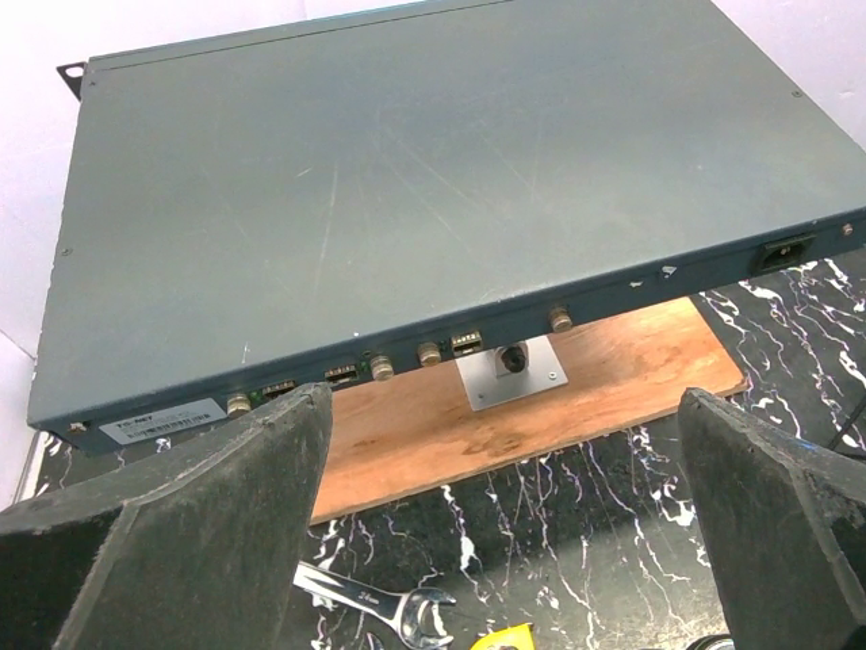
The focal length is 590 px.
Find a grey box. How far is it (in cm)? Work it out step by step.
Pixel: (372, 182)
Opposite edges: (54, 266), (785, 76)
Apparent span = √((785 - 54)² + (266 - 76)²) = 755 px
Real span ≈ 43.4 cm
Distance from the camera = focal length · real span / apparent span = 590 · 43.4 / 755 = 33.9 cm
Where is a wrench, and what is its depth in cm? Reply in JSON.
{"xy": [405, 610], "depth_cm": 46.7}
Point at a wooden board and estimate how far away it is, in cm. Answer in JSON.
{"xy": [413, 440], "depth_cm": 55.4}
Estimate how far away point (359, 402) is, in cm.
58.3
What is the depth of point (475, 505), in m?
0.525
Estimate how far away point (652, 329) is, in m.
0.628
